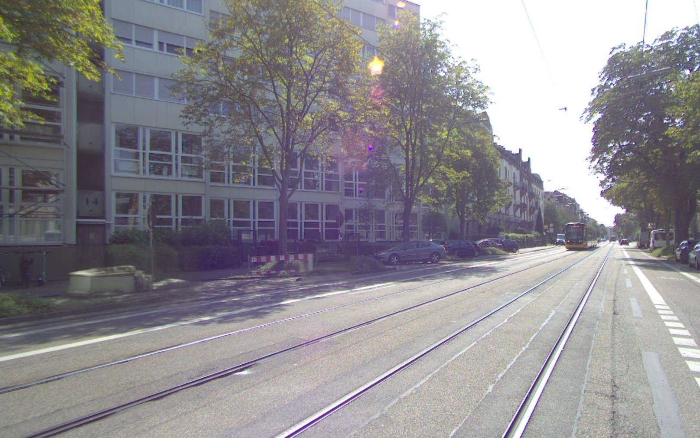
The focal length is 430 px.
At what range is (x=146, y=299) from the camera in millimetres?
9914

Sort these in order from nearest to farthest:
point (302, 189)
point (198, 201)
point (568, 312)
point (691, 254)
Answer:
point (568, 312) < point (691, 254) < point (198, 201) < point (302, 189)

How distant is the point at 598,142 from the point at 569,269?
16666mm

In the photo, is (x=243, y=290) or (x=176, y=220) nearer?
(x=243, y=290)

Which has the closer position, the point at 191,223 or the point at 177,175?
the point at 191,223

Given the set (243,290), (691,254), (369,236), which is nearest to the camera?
(243,290)

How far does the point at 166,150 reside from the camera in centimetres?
2599

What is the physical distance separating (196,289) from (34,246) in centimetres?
827

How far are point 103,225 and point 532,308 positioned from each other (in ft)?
77.1

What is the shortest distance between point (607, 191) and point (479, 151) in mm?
35457

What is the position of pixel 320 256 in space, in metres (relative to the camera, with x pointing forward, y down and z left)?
(16.56, 1.39, 1.16)

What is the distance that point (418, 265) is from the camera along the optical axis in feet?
72.2

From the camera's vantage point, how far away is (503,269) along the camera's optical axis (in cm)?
1842

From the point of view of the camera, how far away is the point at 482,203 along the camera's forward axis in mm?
43134

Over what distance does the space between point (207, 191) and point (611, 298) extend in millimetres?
24826

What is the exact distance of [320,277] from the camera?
15.6 m

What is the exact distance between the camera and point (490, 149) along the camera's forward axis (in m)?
37.4

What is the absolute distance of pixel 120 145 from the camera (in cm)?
2467

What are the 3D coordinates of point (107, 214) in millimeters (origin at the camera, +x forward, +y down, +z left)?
(24126, -221, 13694)

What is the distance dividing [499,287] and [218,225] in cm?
1557

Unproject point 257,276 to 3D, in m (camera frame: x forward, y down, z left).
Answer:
(16.14, 2.10, 3.53)

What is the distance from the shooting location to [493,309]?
26.9 ft

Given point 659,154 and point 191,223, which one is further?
point 659,154
